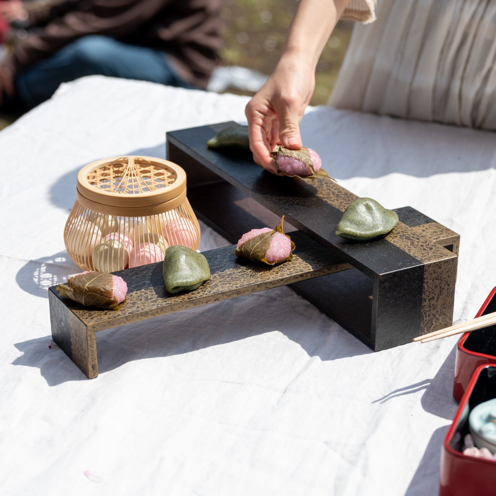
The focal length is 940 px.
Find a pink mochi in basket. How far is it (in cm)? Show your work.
Location: (145, 254)
Edge pixels: (129, 259), (161, 250)
Span in the image = √((161 - 129)² + (259 - 250)²) = 33 px
Real span ≈ 3.4 cm
Depth = focal length × real span / span in the image = 940 × 3.4 / 33 = 96.8 cm
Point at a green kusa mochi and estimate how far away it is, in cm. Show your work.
Location: (365, 220)
Edge pixels: (336, 227), (397, 214)
Span in the image = √((397 - 336)² + (227 - 214)²) = 62 px
Real span ≈ 6.1 cm
Depth = focal length × real span / span in the image = 940 × 6.1 / 62 = 92.5 cm
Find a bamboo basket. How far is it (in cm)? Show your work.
Location: (128, 213)
Edge pixels: (64, 240), (185, 190)
Span in the image = √((185 - 64)² + (240 - 190)²) = 131 px
Real span ≈ 13.5 cm
Depth = focal length × real span / span in the image = 940 × 13.5 / 131 = 96.9 cm
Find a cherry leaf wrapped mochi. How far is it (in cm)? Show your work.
Location: (95, 289)
Edge pixels: (57, 286), (127, 291)
Span in the image = √((127 - 57)² + (291 - 286)²) = 70 px
Real span ≈ 6.3 cm
Depth = focal length × real span / span in the image = 940 × 6.3 / 70 = 84.6 cm
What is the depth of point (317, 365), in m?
0.880
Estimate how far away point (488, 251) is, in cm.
107.8
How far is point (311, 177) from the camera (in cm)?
101.8
